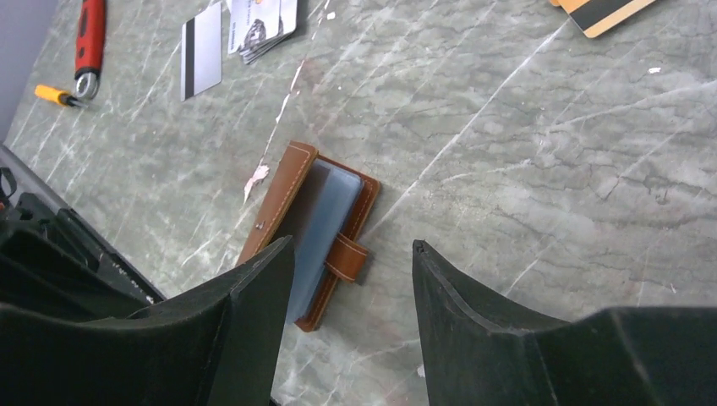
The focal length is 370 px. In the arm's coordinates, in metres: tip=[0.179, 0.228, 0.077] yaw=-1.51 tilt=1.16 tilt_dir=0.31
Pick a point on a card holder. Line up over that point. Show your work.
Card holder: at (347, 255)
Where the gripper would land: (414, 258)
Gap right in the image ≈ -0.035 m
Gap up in the image ≈ 0.002 m
Image right, in the arm's axes = (cos(yaw), sin(yaw)) = (cos(-1.51), sin(-1.51)) = (0.061, -0.998)
Image up, in the arm's axes = (-sin(yaw), cos(yaw)) = (0.998, 0.061)
Move = gap right × image right + gap up × image up = -0.035 × (0.061, -0.998) + 0.002 × (0.998, 0.061) = (0.000, 0.035) m
Target = tip + move = (0.179, 0.228) + (0.000, 0.035) = (0.179, 0.263) m
Distance to move = √(0.000² + 0.035²) = 0.035 m
Lined up before moving (within 0.02 m)? 0.035 ≥ 0.02, so no
